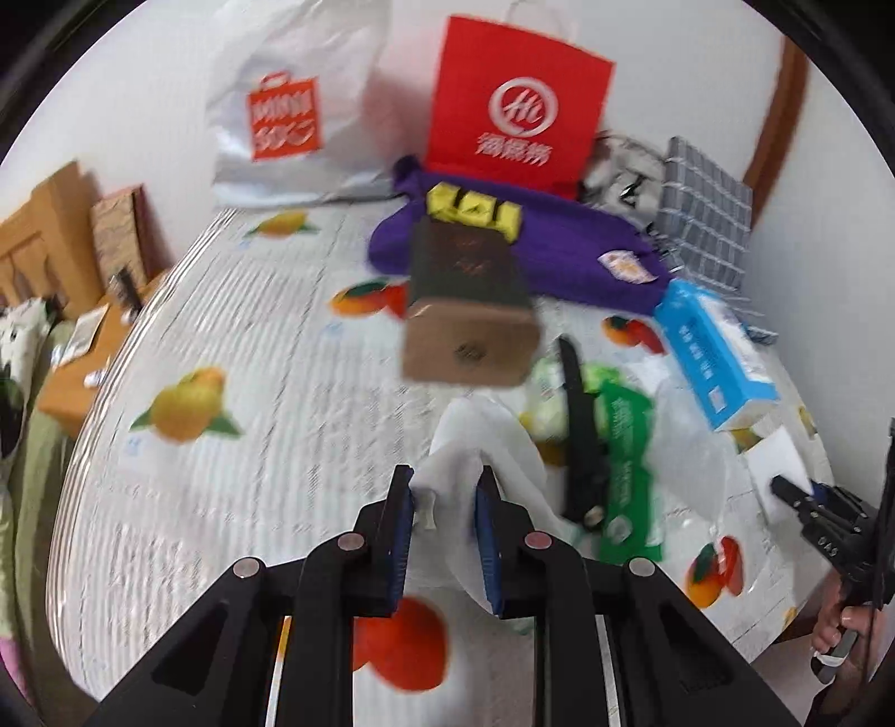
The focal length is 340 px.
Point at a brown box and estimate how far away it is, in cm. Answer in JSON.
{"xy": [470, 314], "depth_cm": 18.5}
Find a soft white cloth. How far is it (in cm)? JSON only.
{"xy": [476, 448], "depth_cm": 11.5}
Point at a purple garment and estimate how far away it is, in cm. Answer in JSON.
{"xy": [560, 246], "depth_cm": 38.2}
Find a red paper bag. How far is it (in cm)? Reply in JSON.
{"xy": [515, 107], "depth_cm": 32.1}
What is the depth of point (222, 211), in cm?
34.7
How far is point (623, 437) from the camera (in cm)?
20.4
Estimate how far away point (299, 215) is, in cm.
34.3
